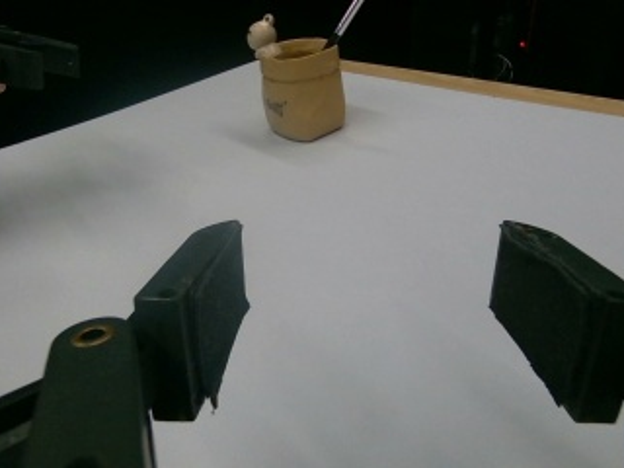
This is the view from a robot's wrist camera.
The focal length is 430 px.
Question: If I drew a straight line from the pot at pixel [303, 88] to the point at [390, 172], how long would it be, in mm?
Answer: roughly 113 mm

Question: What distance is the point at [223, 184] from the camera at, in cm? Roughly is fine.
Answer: roughly 36 cm

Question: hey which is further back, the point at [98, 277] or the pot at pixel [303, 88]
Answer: the pot at pixel [303, 88]

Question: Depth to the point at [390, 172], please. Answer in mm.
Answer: roughly 334 mm

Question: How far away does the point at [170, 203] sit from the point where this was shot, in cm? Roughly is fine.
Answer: roughly 34 cm

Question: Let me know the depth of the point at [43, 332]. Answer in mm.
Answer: roughly 245 mm

